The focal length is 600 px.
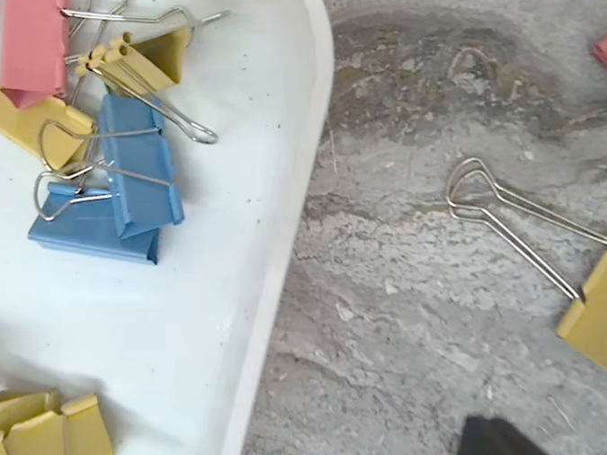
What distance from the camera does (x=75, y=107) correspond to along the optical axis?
0.803 feet

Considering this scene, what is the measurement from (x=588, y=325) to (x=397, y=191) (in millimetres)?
75

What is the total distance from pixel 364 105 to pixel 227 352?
0.107 meters

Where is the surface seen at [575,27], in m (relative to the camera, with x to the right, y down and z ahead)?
(0.102, -0.074, 0.247)

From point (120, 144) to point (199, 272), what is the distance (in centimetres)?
5.9

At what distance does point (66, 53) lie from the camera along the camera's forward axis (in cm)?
23.1

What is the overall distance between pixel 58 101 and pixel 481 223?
172 millimetres

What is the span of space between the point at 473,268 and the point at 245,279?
87 millimetres

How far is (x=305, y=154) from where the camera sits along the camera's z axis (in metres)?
0.184

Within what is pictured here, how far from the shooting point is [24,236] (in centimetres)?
25.1

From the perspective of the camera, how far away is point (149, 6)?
0.247m

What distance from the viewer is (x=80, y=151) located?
0.793 feet

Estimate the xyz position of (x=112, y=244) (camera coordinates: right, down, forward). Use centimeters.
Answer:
(-7.6, 0.6, 23.4)

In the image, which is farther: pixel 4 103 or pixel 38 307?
pixel 38 307

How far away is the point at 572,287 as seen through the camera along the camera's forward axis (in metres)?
0.250

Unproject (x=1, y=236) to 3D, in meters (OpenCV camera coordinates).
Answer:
(-0.134, 0.004, 0.252)

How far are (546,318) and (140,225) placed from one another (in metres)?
0.153

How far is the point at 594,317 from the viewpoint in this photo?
0.793 ft

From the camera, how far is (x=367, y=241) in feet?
0.824

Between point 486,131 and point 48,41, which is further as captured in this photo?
point 486,131
